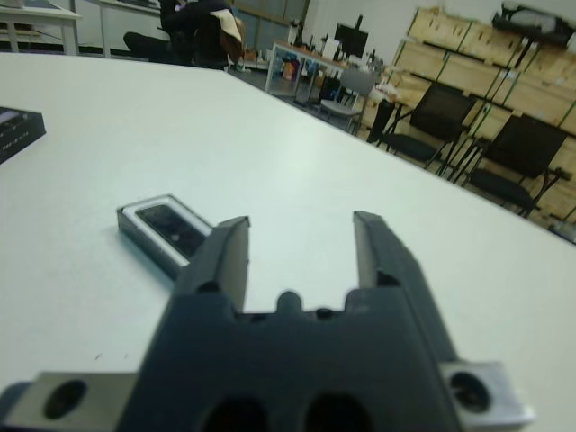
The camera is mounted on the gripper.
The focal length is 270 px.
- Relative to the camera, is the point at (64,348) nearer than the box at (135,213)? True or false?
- true
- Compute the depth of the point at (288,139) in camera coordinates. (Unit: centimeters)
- 52.1 cm
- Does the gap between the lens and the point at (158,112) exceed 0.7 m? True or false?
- false
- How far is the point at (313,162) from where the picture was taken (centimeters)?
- 46.2 cm
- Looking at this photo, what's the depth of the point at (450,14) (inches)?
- 86.5 in
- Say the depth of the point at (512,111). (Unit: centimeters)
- 196.1 cm
